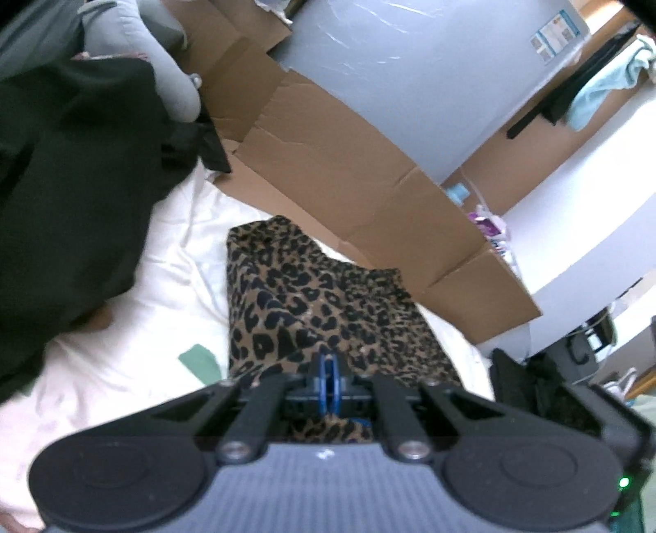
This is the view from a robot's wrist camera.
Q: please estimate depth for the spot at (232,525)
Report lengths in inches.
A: 1.3
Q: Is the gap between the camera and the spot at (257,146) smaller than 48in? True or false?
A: True
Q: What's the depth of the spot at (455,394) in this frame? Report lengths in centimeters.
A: 8.4
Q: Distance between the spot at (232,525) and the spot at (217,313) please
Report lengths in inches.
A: 12.2
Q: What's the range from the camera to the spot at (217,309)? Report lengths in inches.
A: 12.8
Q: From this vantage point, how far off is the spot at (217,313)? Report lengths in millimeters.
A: 322
